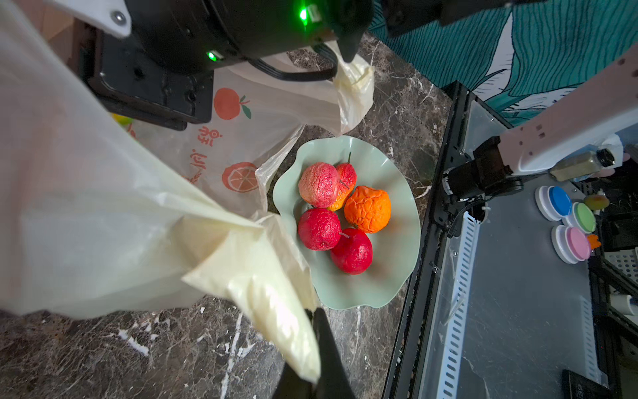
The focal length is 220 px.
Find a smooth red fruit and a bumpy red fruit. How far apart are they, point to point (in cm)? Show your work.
Smooth red fruit: at (351, 254), depth ≈ 29.8 cm
Bumpy red fruit: at (320, 176), depth ≈ 28.4 cm
Difference across the image ≈ 10.4 cm
Depth difference = 29.8 − 28.4 = 1.4 cm
Straight-line distance = √(difference across the image² + depth difference²) = √(10.4² + 1.4²) = 10.5 cm
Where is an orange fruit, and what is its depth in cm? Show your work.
Pixel: (369, 206)
Opposite edges: (345, 205), (390, 214)
Apparent size = √((390 − 345)² + (214 − 205)²) = 46 px
Physical size ≈ 6.7 cm
Depth = focal length × physical size ÷ apparent size = 220 × 6.7 ÷ 46 = 32.0 cm
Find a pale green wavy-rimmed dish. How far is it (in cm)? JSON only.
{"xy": [344, 291], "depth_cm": 28.8}
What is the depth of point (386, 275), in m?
0.318
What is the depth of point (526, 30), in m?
0.470
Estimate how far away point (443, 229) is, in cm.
43.6
